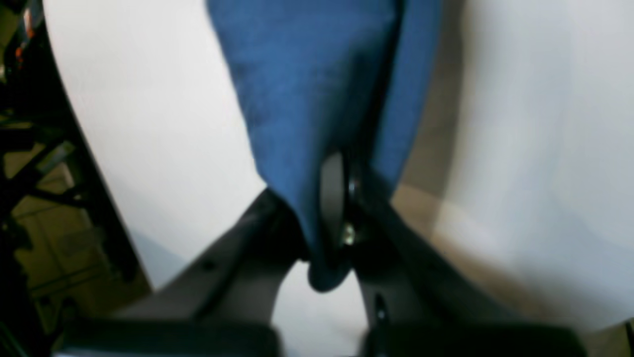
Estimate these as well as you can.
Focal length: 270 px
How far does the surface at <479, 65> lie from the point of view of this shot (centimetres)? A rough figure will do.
It's 18 cm away.

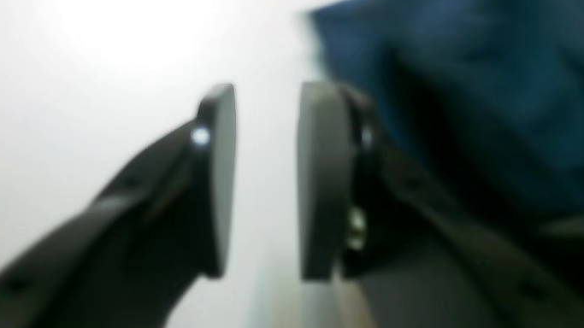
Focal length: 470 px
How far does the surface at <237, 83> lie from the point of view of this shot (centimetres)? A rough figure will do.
It's 18 cm away.

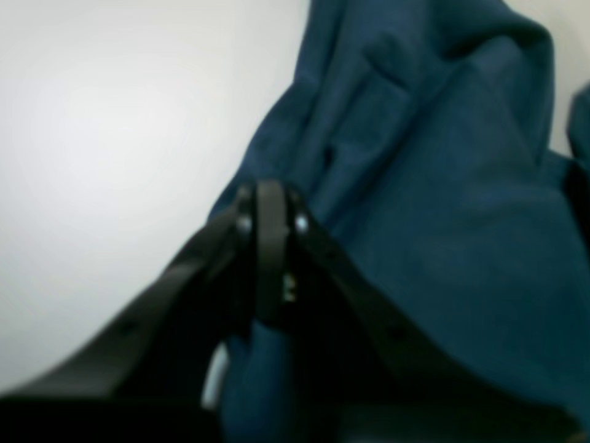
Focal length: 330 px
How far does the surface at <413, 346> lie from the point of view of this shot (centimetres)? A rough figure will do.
It's 6 cm away.

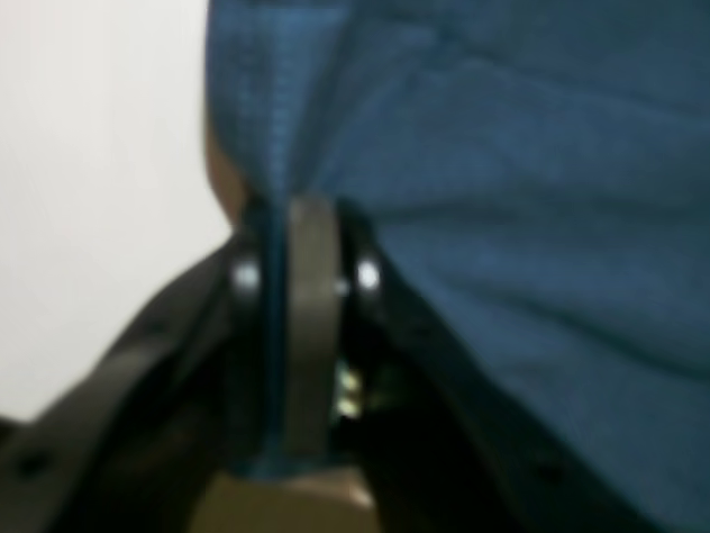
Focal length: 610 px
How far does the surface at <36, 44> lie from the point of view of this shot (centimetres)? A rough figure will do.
It's 11 cm away.

